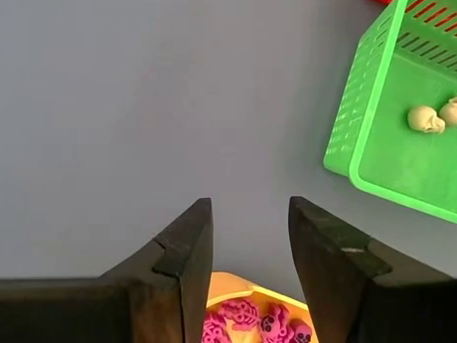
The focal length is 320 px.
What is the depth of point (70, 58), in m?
0.179
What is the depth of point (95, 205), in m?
0.182
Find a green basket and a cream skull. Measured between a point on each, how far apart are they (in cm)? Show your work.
Green basket: at (449, 43), depth: about 19.0 cm
Cream skull: at (424, 122), depth: about 20.1 cm
Offset across the image: about 4.7 cm
Depth offset = 20.1 - 19.0 = 1.1 cm
Distance = sqrt(offset across the image^2 + depth offset^2) = sqrt(4.7^2 + 1.1^2) = 4.8 cm
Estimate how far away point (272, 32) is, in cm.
19.9
